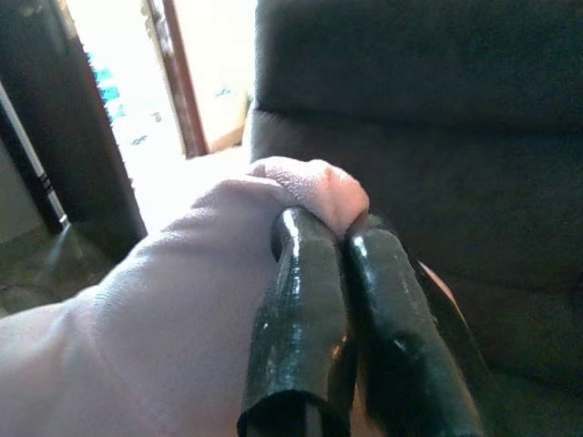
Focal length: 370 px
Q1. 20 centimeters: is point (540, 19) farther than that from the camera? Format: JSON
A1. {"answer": true}

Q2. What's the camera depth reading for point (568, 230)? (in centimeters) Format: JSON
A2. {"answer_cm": 40.7}

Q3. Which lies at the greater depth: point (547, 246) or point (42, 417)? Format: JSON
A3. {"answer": "point (547, 246)"}

